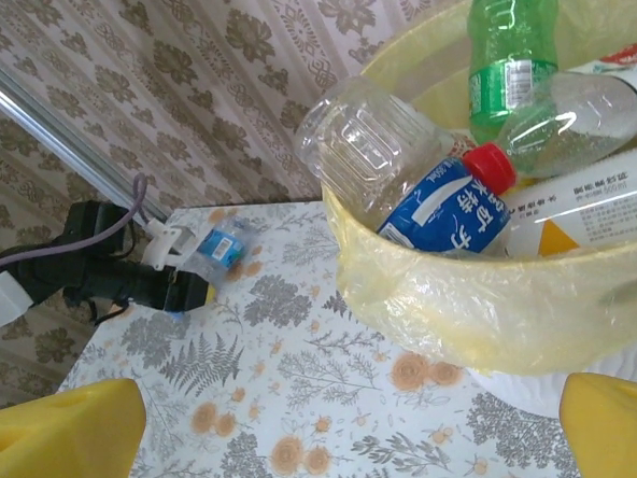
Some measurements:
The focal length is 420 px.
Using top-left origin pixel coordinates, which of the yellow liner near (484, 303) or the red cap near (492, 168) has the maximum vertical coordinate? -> The yellow liner
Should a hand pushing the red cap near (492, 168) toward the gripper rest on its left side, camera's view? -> No
